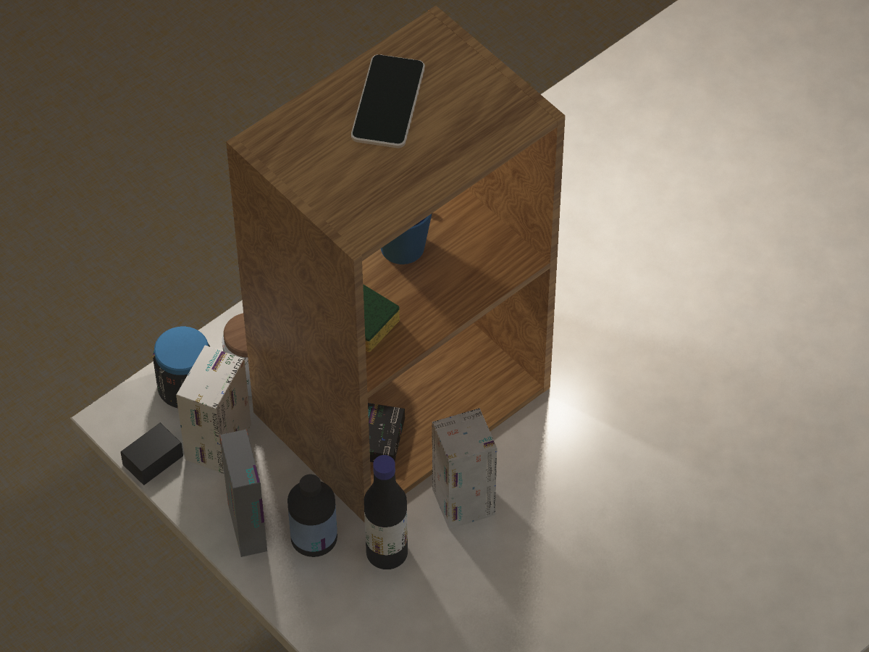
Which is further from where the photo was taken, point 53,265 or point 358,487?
point 53,265

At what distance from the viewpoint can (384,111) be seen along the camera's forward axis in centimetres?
357.3

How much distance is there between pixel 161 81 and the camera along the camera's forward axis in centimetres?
532.1

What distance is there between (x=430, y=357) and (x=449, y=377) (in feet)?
0.153

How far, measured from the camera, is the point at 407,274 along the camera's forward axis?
3812mm

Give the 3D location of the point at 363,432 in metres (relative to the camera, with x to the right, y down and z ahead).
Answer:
(-0.098, 0.147, 3.761)

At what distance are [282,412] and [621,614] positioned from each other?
0.572 metres

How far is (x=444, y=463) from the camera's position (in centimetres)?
383.6

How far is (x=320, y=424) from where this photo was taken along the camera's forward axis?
3.868 metres

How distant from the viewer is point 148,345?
495.1 cm

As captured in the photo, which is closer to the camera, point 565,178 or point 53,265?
point 565,178

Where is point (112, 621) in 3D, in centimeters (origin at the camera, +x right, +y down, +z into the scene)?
(-54.5, 49.9, 461.7)

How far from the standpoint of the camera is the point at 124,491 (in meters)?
4.769

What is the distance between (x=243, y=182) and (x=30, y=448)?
1382 mm

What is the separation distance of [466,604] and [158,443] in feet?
1.690

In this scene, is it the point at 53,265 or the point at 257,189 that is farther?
the point at 53,265

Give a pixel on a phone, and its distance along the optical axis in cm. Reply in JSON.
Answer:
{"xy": [387, 101], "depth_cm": 358.3}

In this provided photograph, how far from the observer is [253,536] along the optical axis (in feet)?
12.736
